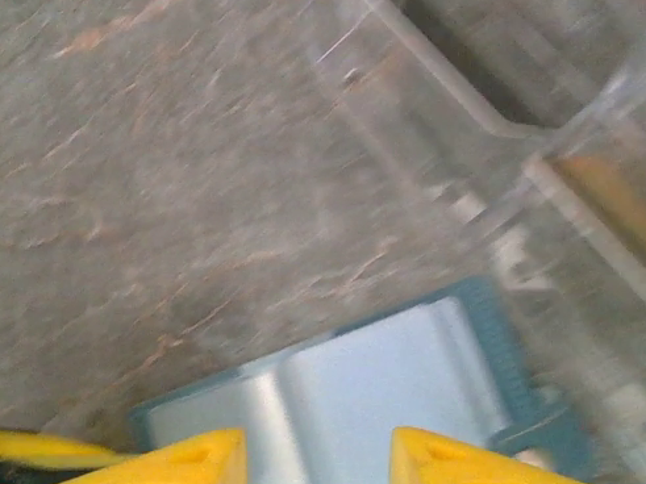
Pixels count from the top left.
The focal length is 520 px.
Input: what depth is the spot at 571,354 at
Use a full sentence.
Output: The z-distance from the camera to the spot at 571,354 is 0.167 meters.
Input: How far does the spot at 492,391 lie from the point of view of this shot? Tell me briefly.
Output: The spot at 492,391 is at a depth of 0.173 meters.
Input: The spot at 111,75 and the spot at 507,413: which is further from the camera? Use a full sentence.
Output: Depth comparison of the spot at 111,75 and the spot at 507,413: the farther is the spot at 111,75.
Input: Please tell me the depth of the spot at 167,316 as seen from the camera. Use a full sentence.
Output: From the lens, the spot at 167,316 is about 0.223 meters away.
Input: Estimate depth: the spot at 288,380. Use a full sentence.
Output: In this image, the depth of the spot at 288,380 is roughly 0.200 meters.
Input: depth from camera for the spot at 167,226
Use a full sentence.
Output: The distance between the lens and the spot at 167,226 is 0.230 meters.
Input: How distant is the spot at 571,354 from the spot at 507,413? Use a full sentence.
Output: The estimated distance from the spot at 571,354 to the spot at 507,413 is 0.029 meters.
Input: Distance from the spot at 111,75 to the spot at 492,391? Use a full sentence.
Output: distance from the spot at 492,391 to the spot at 111,75 is roughly 0.226 meters
